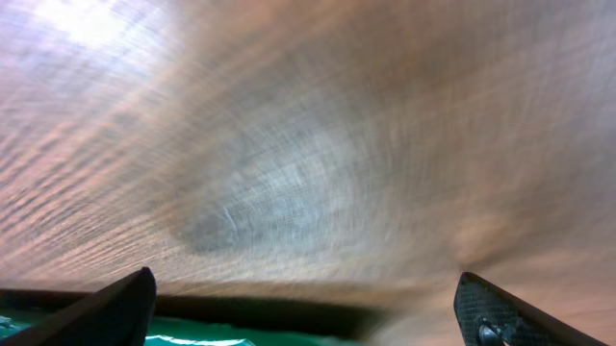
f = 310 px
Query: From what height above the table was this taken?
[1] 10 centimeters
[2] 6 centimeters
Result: 2
